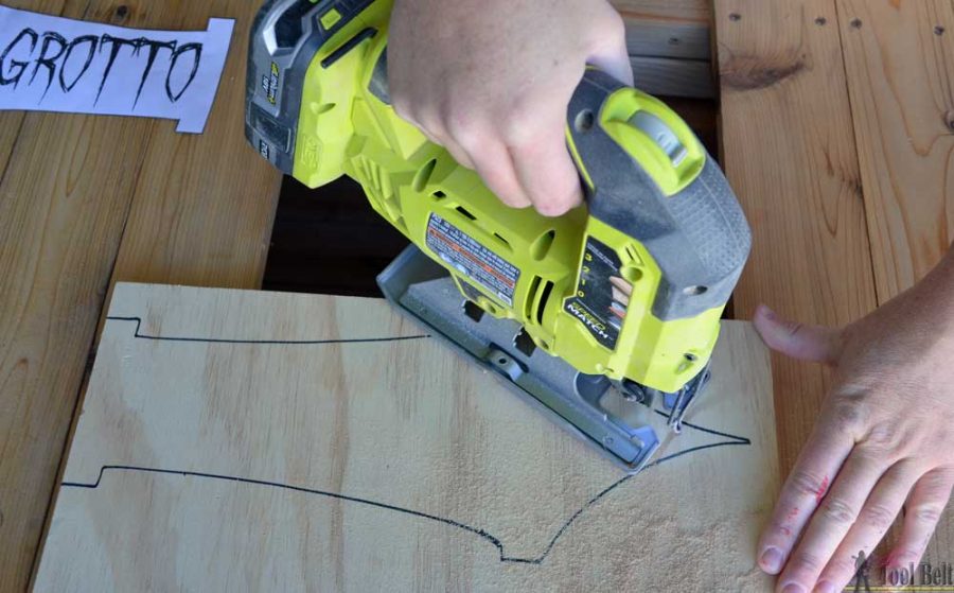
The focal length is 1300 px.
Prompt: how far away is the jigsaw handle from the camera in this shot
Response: 0.581 m

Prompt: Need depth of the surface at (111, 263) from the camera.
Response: 0.793 m

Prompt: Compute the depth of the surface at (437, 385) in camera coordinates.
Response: 0.733 m

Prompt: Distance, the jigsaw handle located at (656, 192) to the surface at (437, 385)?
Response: 0.207 m

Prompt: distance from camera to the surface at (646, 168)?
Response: 0.578 m

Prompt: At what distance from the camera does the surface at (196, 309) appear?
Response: 0.755 m

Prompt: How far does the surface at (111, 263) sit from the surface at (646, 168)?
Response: 0.369 m

